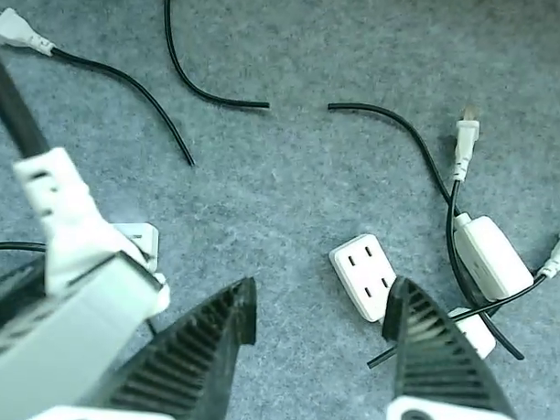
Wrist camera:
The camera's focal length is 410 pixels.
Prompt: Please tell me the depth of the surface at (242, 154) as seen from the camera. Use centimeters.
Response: 28.8 cm.

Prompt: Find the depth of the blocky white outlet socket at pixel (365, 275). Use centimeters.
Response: 25.8 cm.

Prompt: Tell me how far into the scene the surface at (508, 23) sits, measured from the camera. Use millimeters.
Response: 304 mm.

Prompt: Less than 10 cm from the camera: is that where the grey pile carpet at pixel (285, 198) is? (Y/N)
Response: N.

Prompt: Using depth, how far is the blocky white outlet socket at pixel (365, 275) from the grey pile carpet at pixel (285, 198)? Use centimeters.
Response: 7.5 cm.

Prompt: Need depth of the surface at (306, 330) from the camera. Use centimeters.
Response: 27.1 cm.

